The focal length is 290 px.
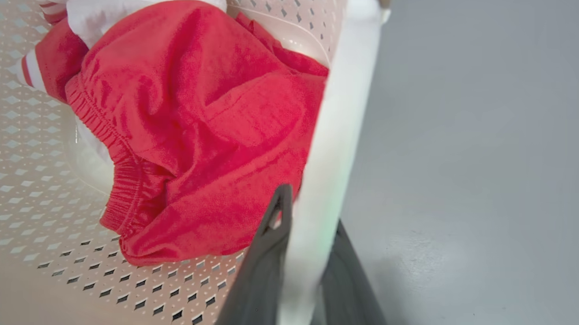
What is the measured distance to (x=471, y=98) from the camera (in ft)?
1.069

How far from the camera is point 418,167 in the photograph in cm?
35.4

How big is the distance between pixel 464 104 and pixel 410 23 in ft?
0.373

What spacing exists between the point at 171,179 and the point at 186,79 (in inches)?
2.99

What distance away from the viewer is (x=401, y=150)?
35.6cm

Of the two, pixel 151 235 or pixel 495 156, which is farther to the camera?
pixel 495 156

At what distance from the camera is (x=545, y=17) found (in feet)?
0.955

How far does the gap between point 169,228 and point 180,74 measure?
11.6 centimetres

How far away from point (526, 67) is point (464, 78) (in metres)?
0.064

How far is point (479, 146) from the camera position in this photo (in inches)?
13.13

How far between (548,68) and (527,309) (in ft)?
1.000

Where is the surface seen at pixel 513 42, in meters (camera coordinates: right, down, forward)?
(0.246, -0.133, 0.304)

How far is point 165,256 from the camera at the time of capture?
21.1cm

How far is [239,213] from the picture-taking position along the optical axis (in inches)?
7.89

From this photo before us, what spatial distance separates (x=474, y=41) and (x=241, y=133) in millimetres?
290

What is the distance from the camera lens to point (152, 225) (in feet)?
0.693

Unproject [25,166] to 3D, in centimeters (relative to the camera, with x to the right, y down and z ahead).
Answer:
(-24.0, 0.4, 25.4)

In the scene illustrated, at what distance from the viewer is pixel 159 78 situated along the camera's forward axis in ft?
0.684

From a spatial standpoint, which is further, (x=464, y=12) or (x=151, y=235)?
(x=464, y=12)

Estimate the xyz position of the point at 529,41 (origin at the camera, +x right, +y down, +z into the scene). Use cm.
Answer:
(26.1, -13.2, 29.9)
